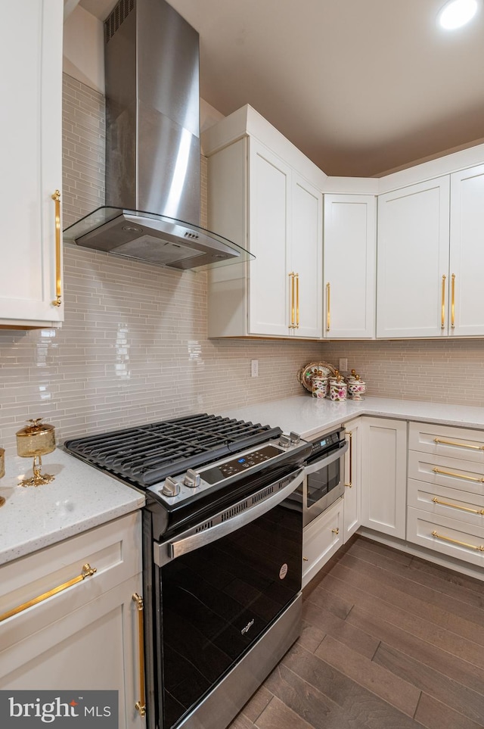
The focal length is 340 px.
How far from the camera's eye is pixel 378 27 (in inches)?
60.6

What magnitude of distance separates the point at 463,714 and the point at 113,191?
242cm

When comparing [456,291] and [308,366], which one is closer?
[456,291]

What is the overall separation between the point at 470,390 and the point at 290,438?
5.54 ft

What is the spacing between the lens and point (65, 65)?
4.47ft

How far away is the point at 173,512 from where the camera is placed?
886mm

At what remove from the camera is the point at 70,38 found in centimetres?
139

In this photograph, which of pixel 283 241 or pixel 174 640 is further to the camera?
pixel 283 241

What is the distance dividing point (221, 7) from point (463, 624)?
2996mm

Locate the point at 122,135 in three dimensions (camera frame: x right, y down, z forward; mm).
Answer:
(-493, -942, 1407)

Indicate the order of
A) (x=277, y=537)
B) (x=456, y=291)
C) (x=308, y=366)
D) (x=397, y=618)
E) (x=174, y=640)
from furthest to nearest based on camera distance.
(x=308, y=366), (x=456, y=291), (x=397, y=618), (x=277, y=537), (x=174, y=640)

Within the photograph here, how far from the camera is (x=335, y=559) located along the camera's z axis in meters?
2.16

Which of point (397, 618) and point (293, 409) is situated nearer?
point (397, 618)

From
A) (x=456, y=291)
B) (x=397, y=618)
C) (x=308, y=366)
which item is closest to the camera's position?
(x=397, y=618)

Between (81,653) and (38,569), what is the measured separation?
0.28 metres

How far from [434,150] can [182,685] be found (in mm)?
3342

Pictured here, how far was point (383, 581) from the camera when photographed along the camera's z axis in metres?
1.95

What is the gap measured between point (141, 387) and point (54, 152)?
0.99m

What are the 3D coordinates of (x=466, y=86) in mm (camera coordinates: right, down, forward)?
(1238, -1528, 1885)

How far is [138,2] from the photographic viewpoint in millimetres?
1359

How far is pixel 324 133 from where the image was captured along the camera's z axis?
233cm

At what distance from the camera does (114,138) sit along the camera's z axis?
1.44 m

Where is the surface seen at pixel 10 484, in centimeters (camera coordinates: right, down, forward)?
(-68, 35, 101)
